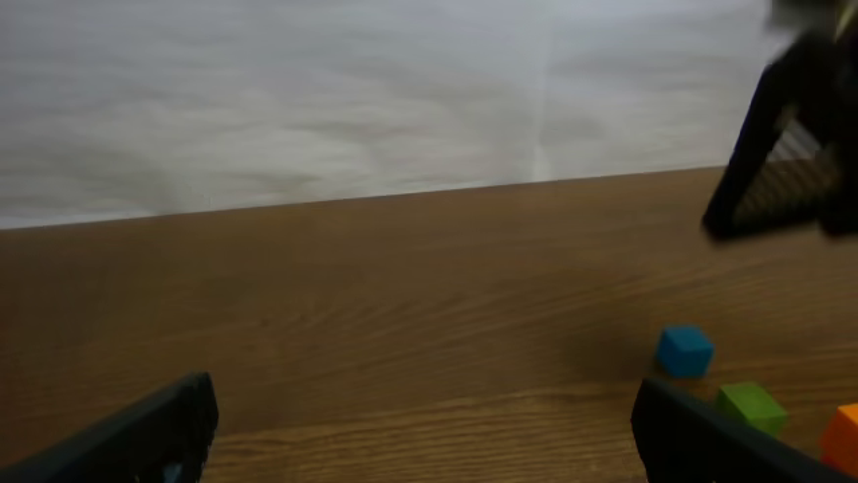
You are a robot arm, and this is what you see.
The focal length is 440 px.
L/R offset to the green cube at (x=751, y=401) from the tips? Round it.

right by 8 in

L/R offset to the blue cube at (x=685, y=350) from the tips? Round it.

right by 7 in

How far forward along the gripper's pointing direction does the blue cube at (x=685, y=350) sit relative to the gripper's fingertips? Round it.

approx. 7 in

